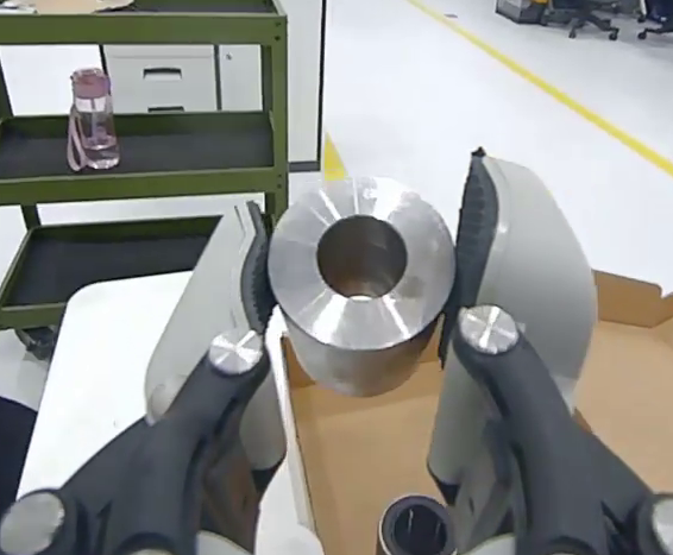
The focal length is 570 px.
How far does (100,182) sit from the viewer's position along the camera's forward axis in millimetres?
1121

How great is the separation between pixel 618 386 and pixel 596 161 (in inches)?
75.22

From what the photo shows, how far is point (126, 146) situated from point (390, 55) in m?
2.19

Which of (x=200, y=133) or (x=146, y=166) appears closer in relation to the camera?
(x=146, y=166)

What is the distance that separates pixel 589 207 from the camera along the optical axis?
1.86 m

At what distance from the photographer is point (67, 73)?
2.73 m

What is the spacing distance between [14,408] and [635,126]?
256.2cm

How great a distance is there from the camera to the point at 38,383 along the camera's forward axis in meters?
1.33

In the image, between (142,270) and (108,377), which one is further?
(142,270)

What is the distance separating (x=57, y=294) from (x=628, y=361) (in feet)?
4.07

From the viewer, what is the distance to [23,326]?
4.342 feet

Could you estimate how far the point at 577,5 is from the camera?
367.5cm

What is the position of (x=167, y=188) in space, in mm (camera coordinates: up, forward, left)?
(180, 1152, 344)

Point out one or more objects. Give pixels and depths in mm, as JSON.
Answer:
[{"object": "green cart", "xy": [114, 137], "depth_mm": 1263}]

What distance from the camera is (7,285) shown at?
4.382 feet

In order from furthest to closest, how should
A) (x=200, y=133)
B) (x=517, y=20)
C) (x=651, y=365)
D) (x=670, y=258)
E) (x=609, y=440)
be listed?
(x=517, y=20), (x=670, y=258), (x=200, y=133), (x=651, y=365), (x=609, y=440)

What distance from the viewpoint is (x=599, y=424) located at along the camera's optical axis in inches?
16.57

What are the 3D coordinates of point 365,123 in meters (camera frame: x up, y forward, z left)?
(0.661, 2.380, -0.108)
